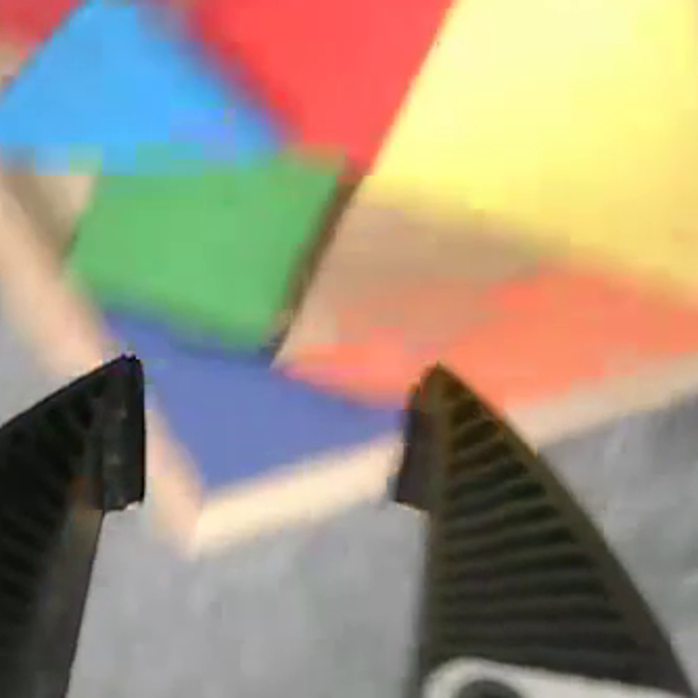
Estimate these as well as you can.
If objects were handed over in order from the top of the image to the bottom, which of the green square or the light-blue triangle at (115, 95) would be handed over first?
the light-blue triangle

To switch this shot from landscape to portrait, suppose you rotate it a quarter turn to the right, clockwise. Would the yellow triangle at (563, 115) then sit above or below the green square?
below

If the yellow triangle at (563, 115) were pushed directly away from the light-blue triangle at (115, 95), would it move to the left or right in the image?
right

